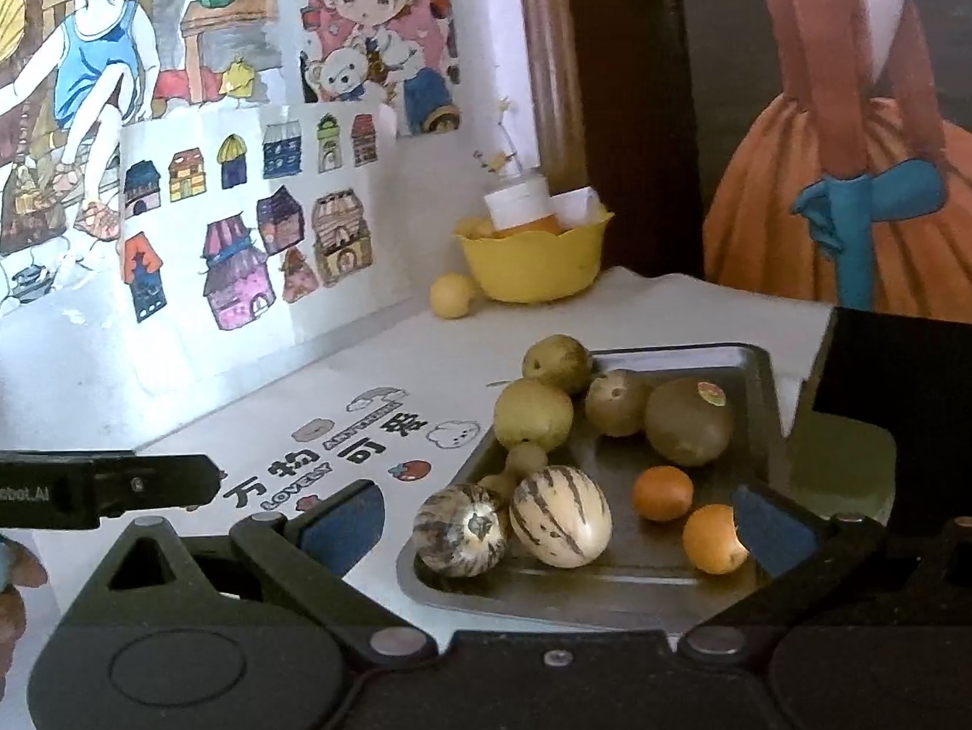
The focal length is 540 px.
Taking the metal tray at (643, 585) as the reference point, is the lemon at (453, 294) to the right or to the left in the picture?
Answer: Left
Seen from the camera, does the kiwi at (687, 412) have to move closer or farther to get over to the lemon?
Answer: Farther
quick one: in the image, would the metal tray at (643, 585) go down or up to get to the lemon?
Answer: Up
For grasp planning: is the width of the lemon more than 3.1 inches? Answer yes or no.
Answer: No
which way does the kiwi need to move to get to the yellow bowl at (534, 265)? left or right?
Answer: Left
compared to the yellow bowl at (534, 265), is the metal tray at (643, 585) closer to or farther from the camera?
Answer: Closer
Considering only the image's vertical axis, to reach the kiwi, which way does the yellow bowl at (534, 265) need to move?
Answer: Down
